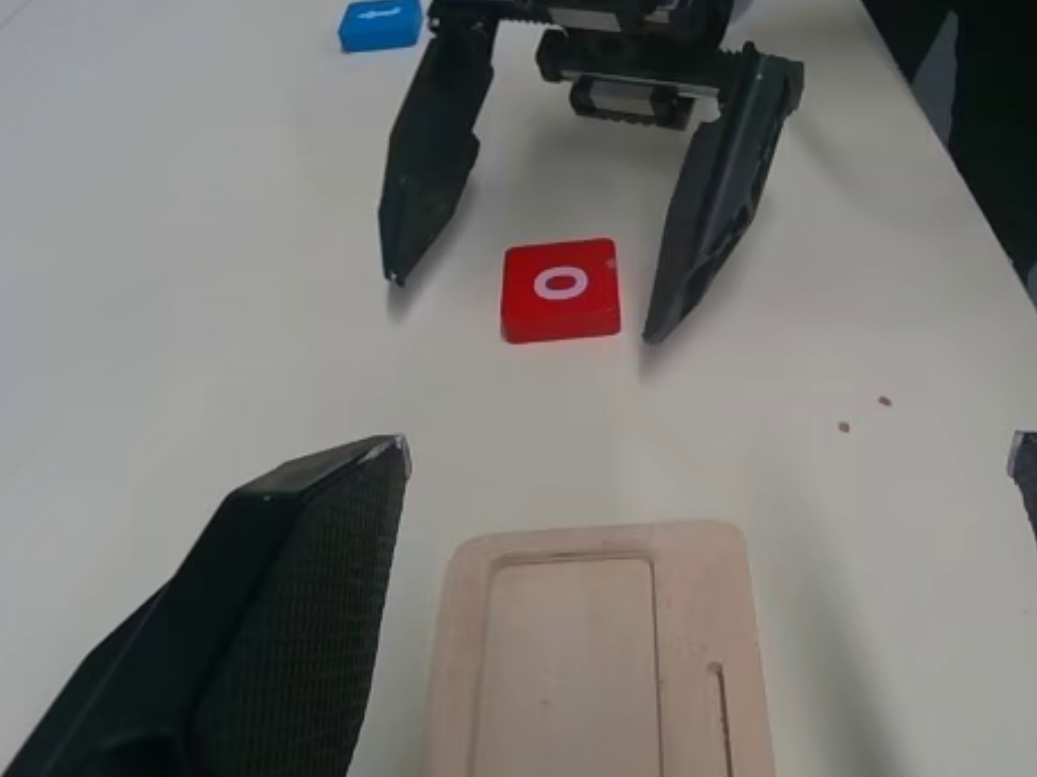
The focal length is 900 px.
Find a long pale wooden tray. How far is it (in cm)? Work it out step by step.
Pixel: (596, 689)
Edge pixels: (426, 722), (768, 722)
Size in pixels = 768 - 426 = 342 px
Physical size: about 6.1 cm
Depth = focal length * physical size / size in pixels = 900 * 6.1 / 342 = 16.1 cm
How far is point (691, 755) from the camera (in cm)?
15.1
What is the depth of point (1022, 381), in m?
0.211
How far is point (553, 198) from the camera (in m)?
0.280
